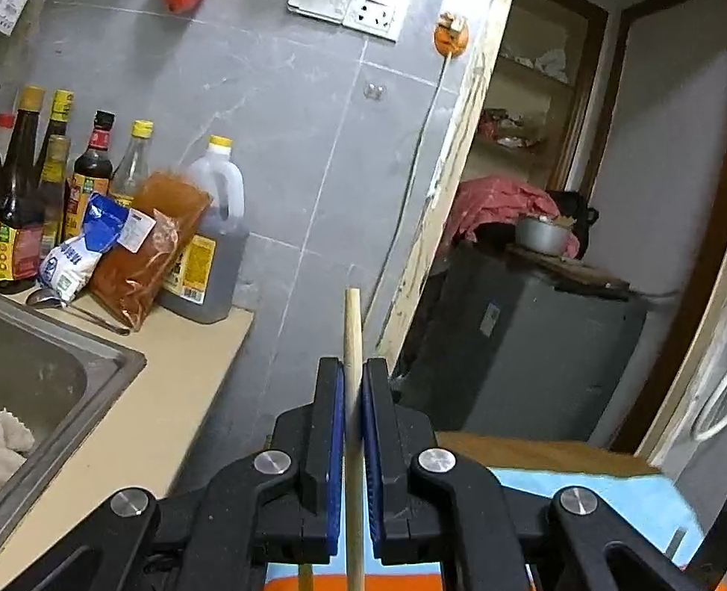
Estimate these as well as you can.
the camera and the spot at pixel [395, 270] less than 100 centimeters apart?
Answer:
Yes
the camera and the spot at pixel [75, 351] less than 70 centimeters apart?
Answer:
Yes
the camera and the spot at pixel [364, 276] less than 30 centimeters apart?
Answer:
No
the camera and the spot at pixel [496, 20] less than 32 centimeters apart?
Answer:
No
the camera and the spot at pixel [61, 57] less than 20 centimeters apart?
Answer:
No
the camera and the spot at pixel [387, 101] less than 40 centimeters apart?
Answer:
No
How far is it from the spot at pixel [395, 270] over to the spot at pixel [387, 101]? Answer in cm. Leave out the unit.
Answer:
26.1
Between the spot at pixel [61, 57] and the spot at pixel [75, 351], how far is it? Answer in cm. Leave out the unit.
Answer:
50.8
